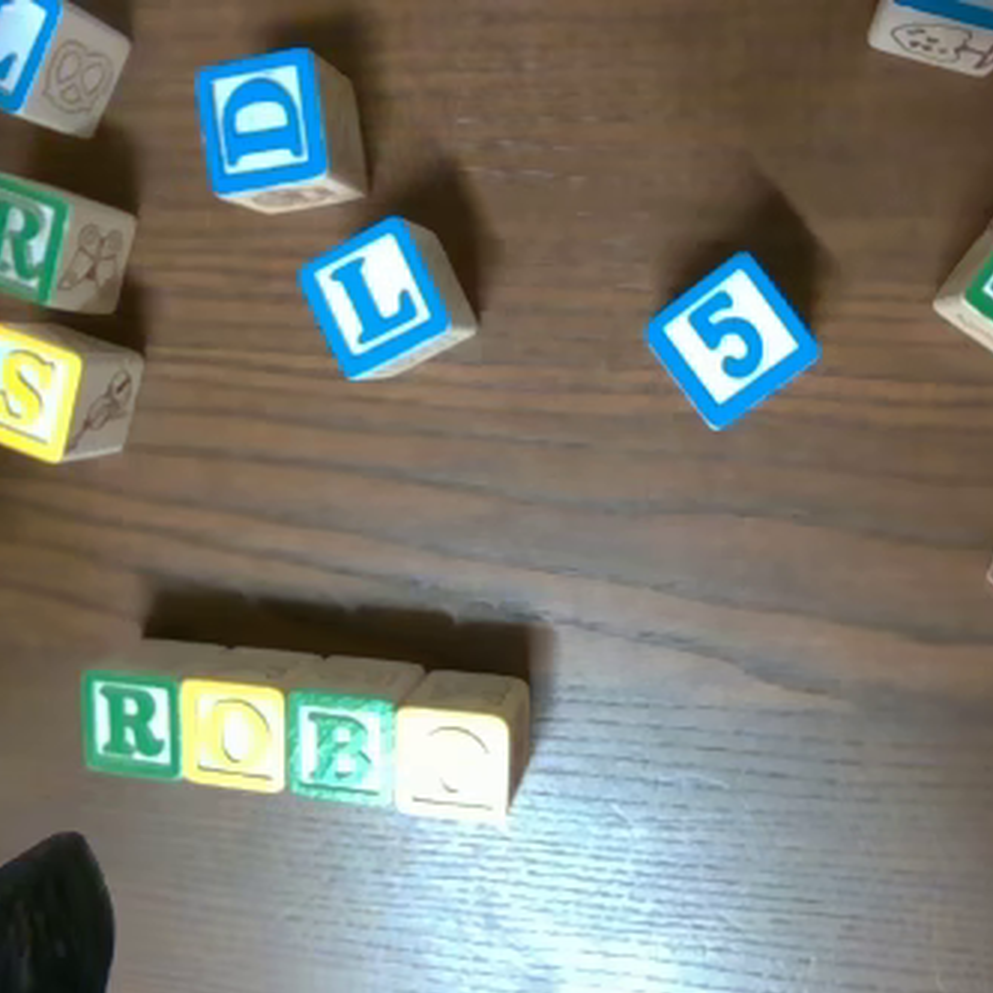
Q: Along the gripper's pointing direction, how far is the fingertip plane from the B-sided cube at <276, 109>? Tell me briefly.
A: 18.0cm forward.
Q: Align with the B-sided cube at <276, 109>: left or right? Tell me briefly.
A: Left, no doubt.
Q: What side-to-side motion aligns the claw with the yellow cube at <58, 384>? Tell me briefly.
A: Around 12.8cm to the left.
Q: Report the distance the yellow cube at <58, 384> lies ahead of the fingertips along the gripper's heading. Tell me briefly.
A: Looks like 17.3cm.
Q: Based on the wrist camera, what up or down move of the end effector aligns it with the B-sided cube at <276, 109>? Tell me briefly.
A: A correction of 6.7cm up.
